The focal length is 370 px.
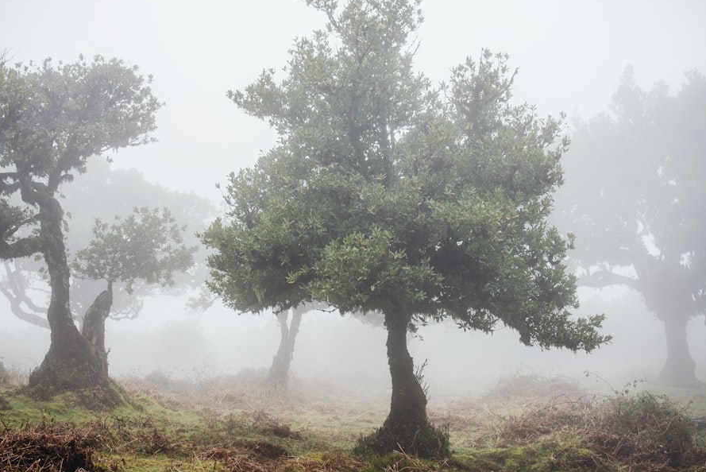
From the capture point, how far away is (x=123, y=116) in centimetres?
2013

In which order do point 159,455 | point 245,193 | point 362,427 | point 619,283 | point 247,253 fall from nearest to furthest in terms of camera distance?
point 159,455
point 247,253
point 245,193
point 362,427
point 619,283

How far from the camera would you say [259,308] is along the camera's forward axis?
42.1ft

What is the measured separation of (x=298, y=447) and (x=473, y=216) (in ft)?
27.5

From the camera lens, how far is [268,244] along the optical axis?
1093 cm

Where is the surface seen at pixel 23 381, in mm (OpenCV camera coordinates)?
(-16226, 7120, 17989)

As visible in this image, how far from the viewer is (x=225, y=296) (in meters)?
12.2

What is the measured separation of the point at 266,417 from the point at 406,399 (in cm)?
656

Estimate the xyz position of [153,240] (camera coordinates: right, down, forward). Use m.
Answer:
(-11.23, 0.23, 20.71)

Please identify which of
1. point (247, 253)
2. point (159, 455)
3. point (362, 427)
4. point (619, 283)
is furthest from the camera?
point (619, 283)

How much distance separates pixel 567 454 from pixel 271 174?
13.0 meters

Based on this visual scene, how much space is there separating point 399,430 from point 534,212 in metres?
8.04

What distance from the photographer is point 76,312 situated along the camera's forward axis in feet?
124

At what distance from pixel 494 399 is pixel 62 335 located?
2671cm

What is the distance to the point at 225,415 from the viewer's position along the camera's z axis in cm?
1654

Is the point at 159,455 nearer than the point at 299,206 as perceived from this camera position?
Yes

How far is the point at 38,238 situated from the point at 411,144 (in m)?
17.5

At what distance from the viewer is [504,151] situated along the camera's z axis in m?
13.1

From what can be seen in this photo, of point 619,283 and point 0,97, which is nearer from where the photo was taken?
point 0,97

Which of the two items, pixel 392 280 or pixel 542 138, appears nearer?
pixel 392 280

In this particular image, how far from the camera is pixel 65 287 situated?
17.2 metres

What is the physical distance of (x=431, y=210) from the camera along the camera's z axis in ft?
38.9

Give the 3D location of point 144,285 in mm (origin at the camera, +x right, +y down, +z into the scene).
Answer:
(-24262, 5724, 42763)
